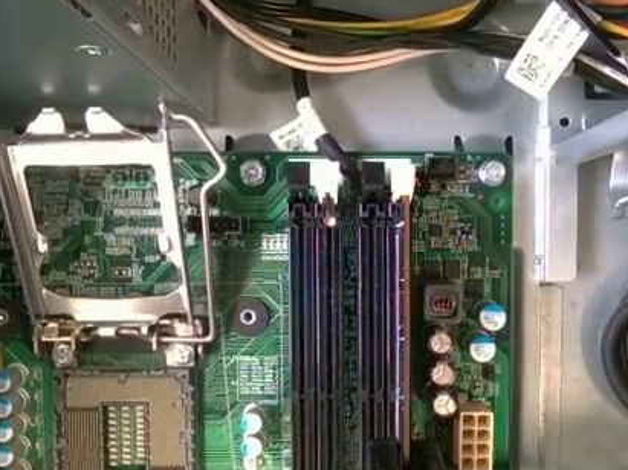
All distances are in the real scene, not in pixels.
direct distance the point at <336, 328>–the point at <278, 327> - 2 cm
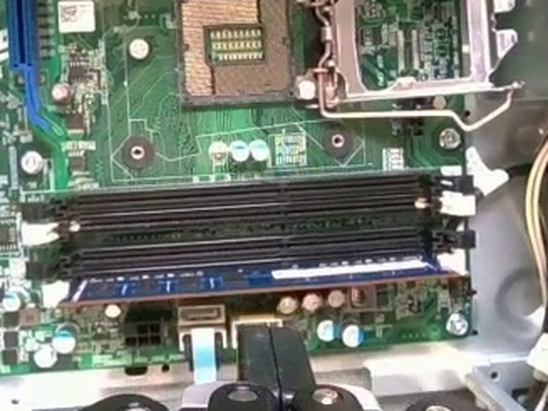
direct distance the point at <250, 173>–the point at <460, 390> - 12 cm
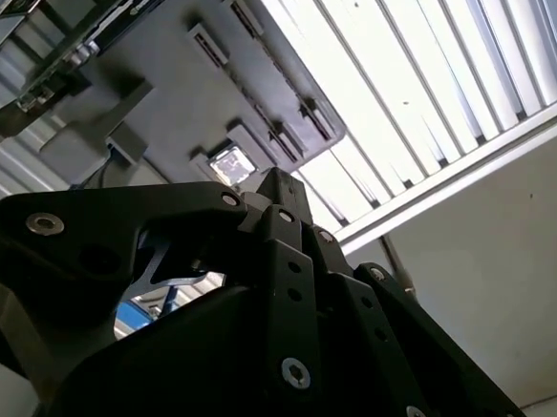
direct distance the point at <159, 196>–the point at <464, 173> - 38 cm
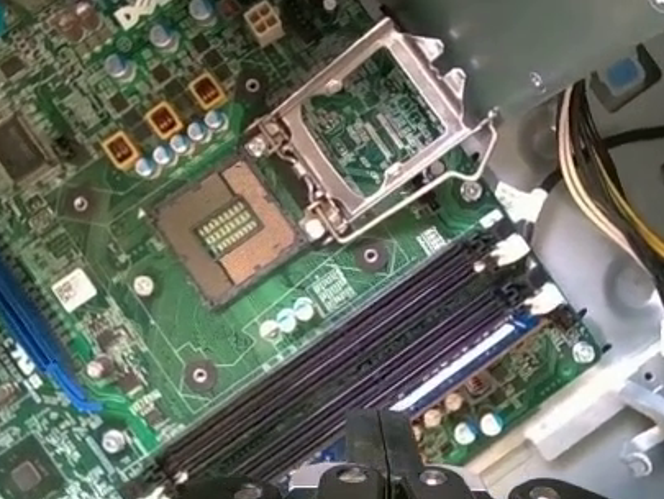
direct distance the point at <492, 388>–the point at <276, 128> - 12 cm
